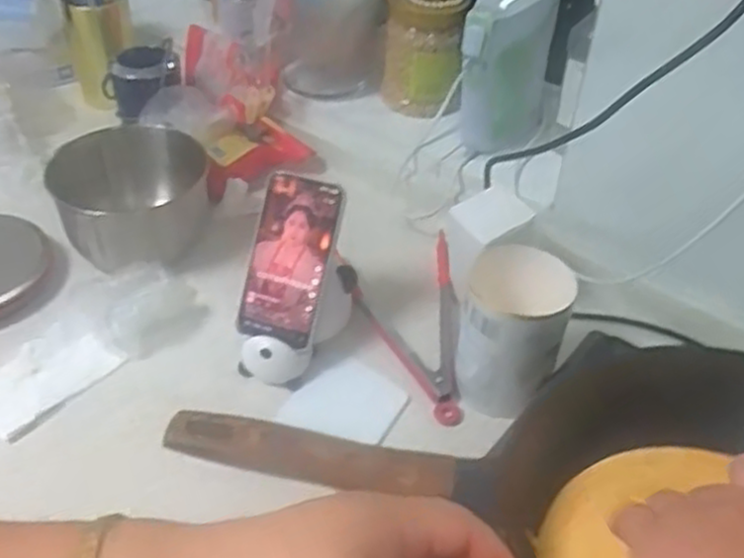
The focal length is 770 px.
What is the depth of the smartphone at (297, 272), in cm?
71.0
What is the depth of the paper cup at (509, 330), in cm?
67.3
